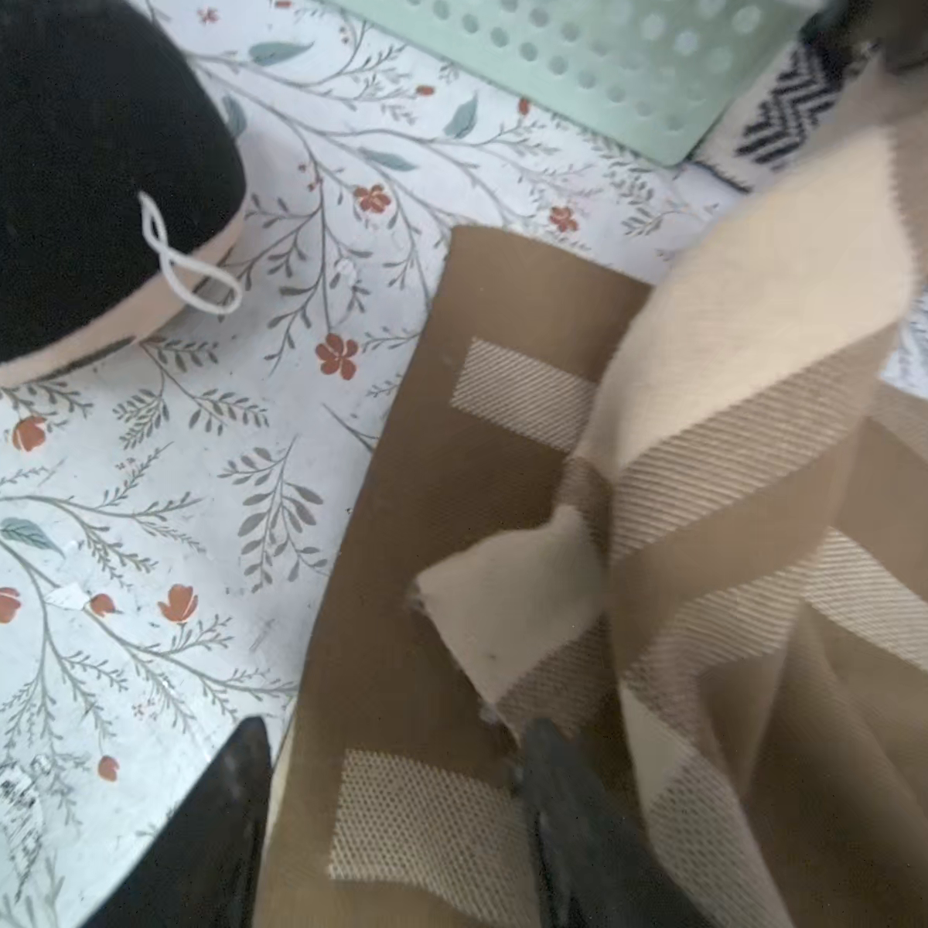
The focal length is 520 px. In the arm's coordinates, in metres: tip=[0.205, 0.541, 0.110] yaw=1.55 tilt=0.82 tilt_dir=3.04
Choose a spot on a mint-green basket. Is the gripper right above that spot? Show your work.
Mint-green basket: at (637, 69)
Where the gripper would land: (378, 709)
Error right in the picture: about 0.108 m
Error up in the picture: about 0.245 m
Picture right, in the arm's axes = (cos(yaw), sin(yaw)) = (cos(1.55), sin(1.55)) = (0.021, 1.000)
Picture up, in the arm's axes = (-sin(yaw), cos(yaw)) = (-1.000, 0.021)
Move = error right * picture right + error up * picture up = 0.108 * (0.021, 1.000) + 0.245 * (-1.000, 0.021) = (-0.243, 0.113) m
Target = tip + move = (0.205, 0.541) + (-0.243, 0.113) = (-0.038, 0.654) m
Length of the move = sqrt((-0.243)^2 + 0.113^2) = 0.268 m
Lined up (within 0.02 m)? 0.268 >= 0.02, so no
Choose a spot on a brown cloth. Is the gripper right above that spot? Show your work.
Brown cloth: at (797, 591)
Where the gripper would land: (378, 709)
Error right in the picture: about 0.114 m
Error up in the picture: about 0.032 m
Picture right, in the arm's axes = (cos(yaw), sin(yaw)) = (cos(1.55), sin(1.55)) = (0.021, 1.000)
Picture up, in the arm's axes = (-sin(yaw), cos(yaw)) = (-1.000, 0.021)
Move = error right * picture right + error up * picture up = 0.114 * (0.021, 1.000) + 0.032 * (-1.000, 0.021) = (-0.030, 0.115) m
Target = tip + move = (0.205, 0.541) + (-0.030, 0.115) = (0.175, 0.656) m
Length of the move = sqrt((-0.030)^2 + 0.115^2) = 0.119 m
Lined up (within 0.02 m)? 0.119 >= 0.02, so no
